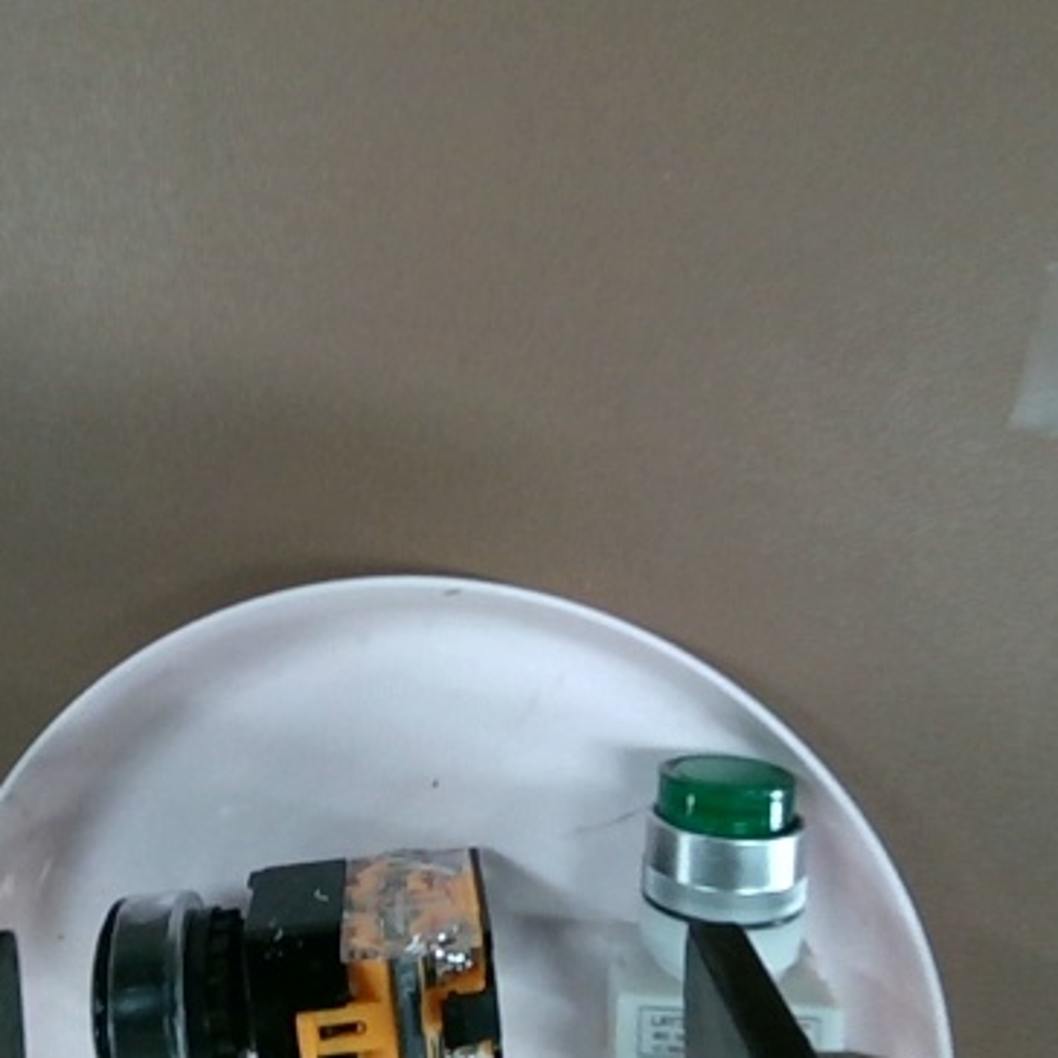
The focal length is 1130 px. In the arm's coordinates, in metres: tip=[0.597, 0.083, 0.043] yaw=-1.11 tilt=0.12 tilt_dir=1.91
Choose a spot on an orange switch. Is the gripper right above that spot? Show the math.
Orange switch: at (364, 975)
Going straight down, the gripper lands at: (405, 840)
Error right in the picture: about -0.004 m
Error up in the picture: about -0.014 m
Picture right, in the arm's axes = (cos(yaw), sin(yaw)) = (cos(-1.11), sin(-1.11)) = (0.445, -0.896)
Picture up, in the arm's axes = (-sin(yaw), cos(yaw)) = (0.896, 0.445)
Move = error right * picture right + error up * picture up = -0.004 * (0.445, -0.896) + (-0.014) * (0.896, 0.445) = (-0.014, -0.003) m
New position = tip + move = (0.597, 0.083) + (-0.014, -0.003) = (0.583, 0.080) m
Length of the move = sqrt((-0.014)^2 + (-0.003)^2) = 0.014 m
Lined up (within 0.02 m)? 0.014 < 0.02, so yes
